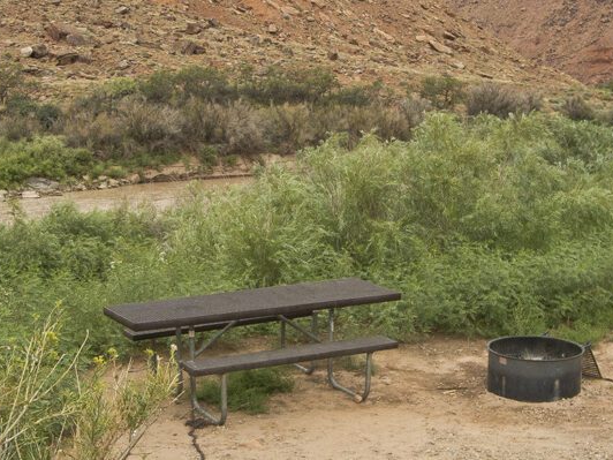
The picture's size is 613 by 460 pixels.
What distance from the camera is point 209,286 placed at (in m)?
7.66

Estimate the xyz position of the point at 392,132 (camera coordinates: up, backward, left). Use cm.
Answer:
(234, -2680, -205)

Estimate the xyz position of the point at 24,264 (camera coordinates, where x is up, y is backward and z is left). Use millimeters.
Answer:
(-297, -9566, 2420)

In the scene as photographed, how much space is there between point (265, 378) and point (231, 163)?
58.5 feet

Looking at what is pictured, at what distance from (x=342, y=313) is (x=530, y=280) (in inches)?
54.5

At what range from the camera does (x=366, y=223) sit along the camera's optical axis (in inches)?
357

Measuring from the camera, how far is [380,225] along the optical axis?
868cm

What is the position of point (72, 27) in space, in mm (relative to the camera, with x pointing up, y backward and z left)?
(6243, -34325, 7219)

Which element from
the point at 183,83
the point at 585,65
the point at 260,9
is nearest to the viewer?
the point at 183,83

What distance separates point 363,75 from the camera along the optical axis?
3537 cm

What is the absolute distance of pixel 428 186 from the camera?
30.9 feet

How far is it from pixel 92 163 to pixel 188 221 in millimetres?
12875

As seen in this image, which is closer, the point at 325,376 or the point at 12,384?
the point at 12,384

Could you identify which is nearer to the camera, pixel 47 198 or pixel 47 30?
pixel 47 198

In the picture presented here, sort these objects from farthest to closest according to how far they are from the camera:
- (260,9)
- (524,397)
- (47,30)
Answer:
(260,9)
(47,30)
(524,397)

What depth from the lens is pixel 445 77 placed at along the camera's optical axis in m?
34.2

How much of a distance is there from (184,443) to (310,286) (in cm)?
156

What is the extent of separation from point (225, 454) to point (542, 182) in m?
5.87

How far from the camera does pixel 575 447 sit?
18.1 ft

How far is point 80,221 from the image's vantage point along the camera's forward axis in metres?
11.2

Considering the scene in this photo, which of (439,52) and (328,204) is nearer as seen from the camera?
(328,204)

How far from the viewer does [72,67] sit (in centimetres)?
3209

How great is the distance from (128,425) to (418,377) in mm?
3075
